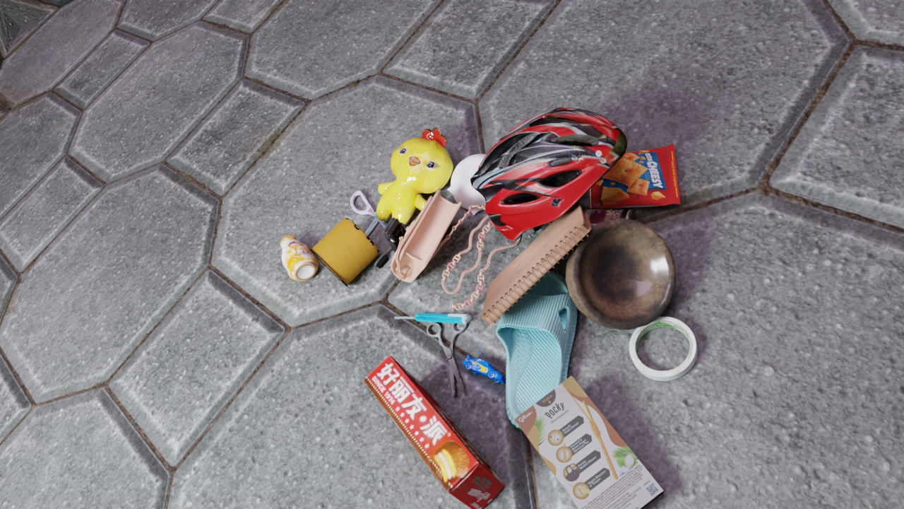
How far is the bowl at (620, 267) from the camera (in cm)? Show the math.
Endpoints: (620, 218), (620, 330)
Physical size ≈ 16.6 cm
Size in pixels = 330 - 218 = 112 px
Focal length ≈ 650 px
Depth = focal length · physical size / size in pixels = 650 · 16.6 / 112 = 96.3 cm
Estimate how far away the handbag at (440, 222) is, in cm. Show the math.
Endpoints: (458, 204), (401, 280)
Physical size ≈ 17.0 cm
Size in pixels = √((458 - 401)² + (280 - 204)²) = 95 px
Depth = focal length · physical size / size in pixels = 650 · 17.0 / 95 = 116.3 cm
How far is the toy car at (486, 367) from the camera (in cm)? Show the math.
Endpoints: (463, 359), (505, 379)
Physical size ≈ 7.4 cm
Size in pixels = √((505 - 463)² + (379 - 359)²) = 47 px
Depth = focal length · physical size / size in pixels = 650 · 7.4 / 47 = 102.3 cm
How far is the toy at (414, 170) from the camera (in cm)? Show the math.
Endpoints: (445, 139), (375, 211)
Physical size ≈ 19.8 cm
Size in pixels = √((445 - 375)² + (211 - 139)²) = 100 px
Depth = focal length · physical size / size in pixels = 650 · 19.8 / 100 = 128.7 cm
